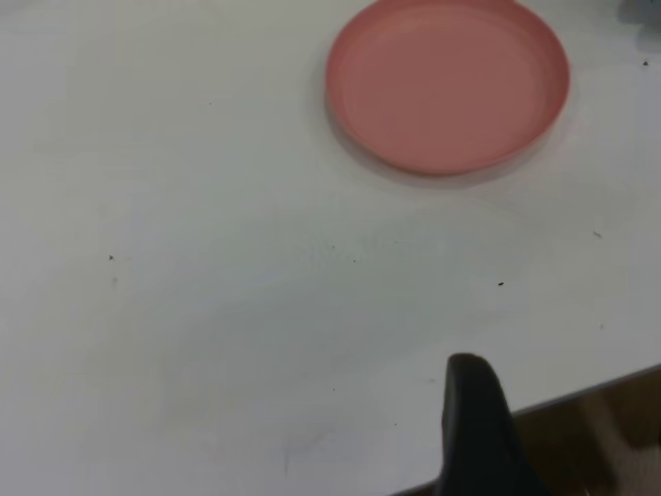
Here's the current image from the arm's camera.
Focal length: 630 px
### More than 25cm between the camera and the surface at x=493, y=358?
Yes.

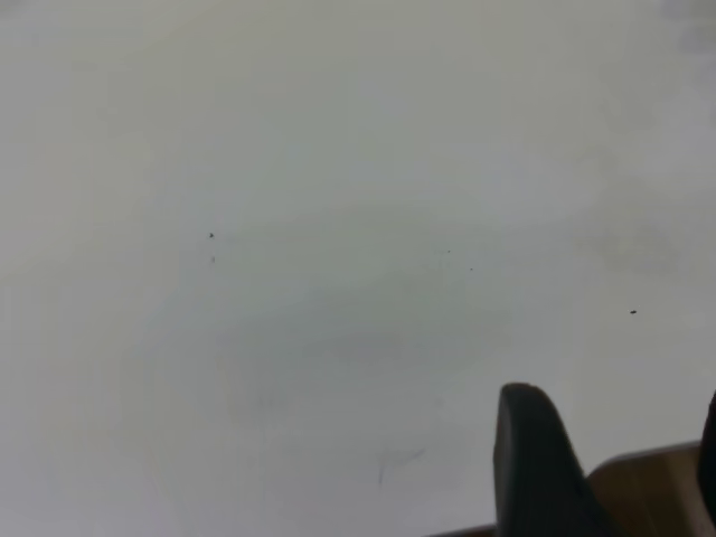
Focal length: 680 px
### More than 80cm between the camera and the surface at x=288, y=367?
No.

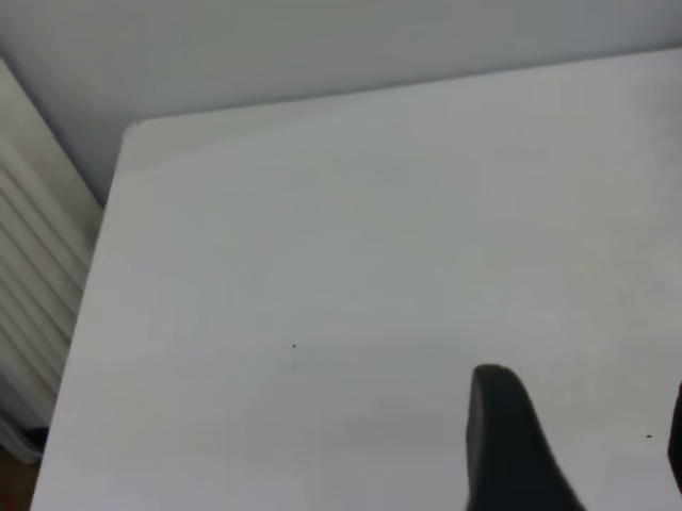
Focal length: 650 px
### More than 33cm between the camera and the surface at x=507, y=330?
Yes.

